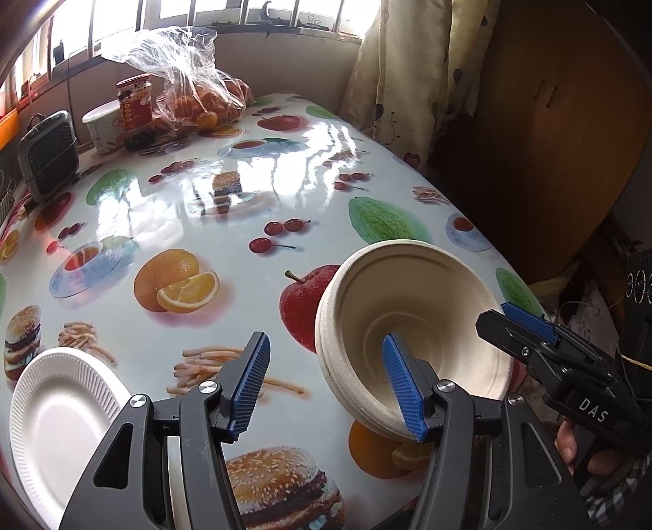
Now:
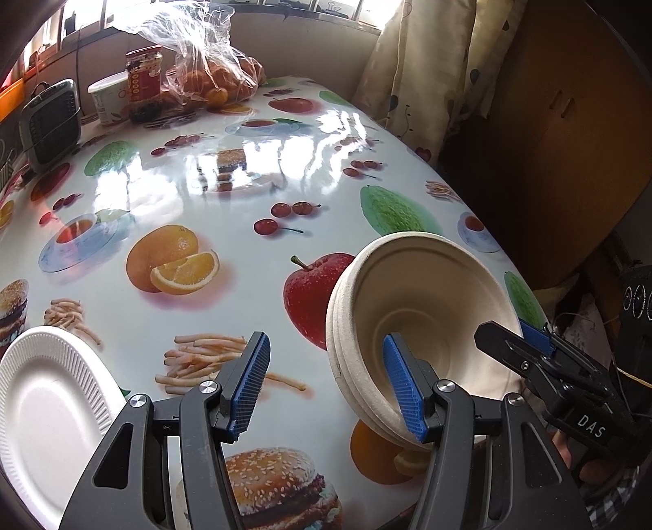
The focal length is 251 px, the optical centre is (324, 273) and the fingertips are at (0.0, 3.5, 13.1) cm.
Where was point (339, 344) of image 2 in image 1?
[325, 348]
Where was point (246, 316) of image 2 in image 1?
[246, 328]
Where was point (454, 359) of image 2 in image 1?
[445, 358]
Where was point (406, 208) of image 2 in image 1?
[393, 215]
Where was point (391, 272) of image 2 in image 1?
[376, 279]
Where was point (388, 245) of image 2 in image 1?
[370, 254]
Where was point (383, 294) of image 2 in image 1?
[370, 300]
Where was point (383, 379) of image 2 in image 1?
[377, 380]
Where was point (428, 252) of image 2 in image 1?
[411, 258]
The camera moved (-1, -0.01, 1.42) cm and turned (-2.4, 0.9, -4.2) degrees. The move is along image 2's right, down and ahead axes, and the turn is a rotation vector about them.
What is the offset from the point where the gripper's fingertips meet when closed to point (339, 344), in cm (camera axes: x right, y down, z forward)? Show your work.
Match in image 1: (325, 348)
Lens distortion: small
With the camera's turn undone = (325, 348) rotated by (2.4, -0.9, 4.2) degrees = (316, 336)
Parallax in x = 316 - 339 = -23 px
Pixels from centre = 316 - 324 = -8 px
Depth = (focal length · move right - pixels from centre · move ahead) / parallax = (251 · (-1) - (-8) · 1.42) / (-23) = (-251 - (-11.36)) / (-23) = -239.64 / (-23) = 10.4 cm
Right of the camera = (x - centre x) · depth / focal length = (339 - 324) · 10.4 / 251 = 0.6 cm
Down from the camera = (y - centre y) · depth / focal length = (344 - 273) · 10.4 / 251 = 2.9 cm
From the fingertips = (right, down, depth) - fingertips = (0.6, 2.9, 10.4) - (0.0, 3.5, 13.1) = (0.6, -0.6, -2.7) cm
Between the fingers? maybe
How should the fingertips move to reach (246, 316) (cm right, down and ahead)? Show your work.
Match in image 1: (246, 328)
Lens distortion: small
With the camera's turn undone = (246, 328) rotated by (2.4, -0.9, 4.2) degrees = (239, 311)
Parallax in x = 239 - 246 = -7 px, too small to triangulate
Depth by eye ≈ 16.0 cm
Right of the camera ≈ -5.2 cm
Down from the camera ≈ 2.8 cm
From the fingertips = (right, down, depth) - fingertips = (-5.2, 2.8, 16.0) - (0.0, 3.5, 13.1) = (-5.2, -0.7, 2.9) cm
Between the fingers? no
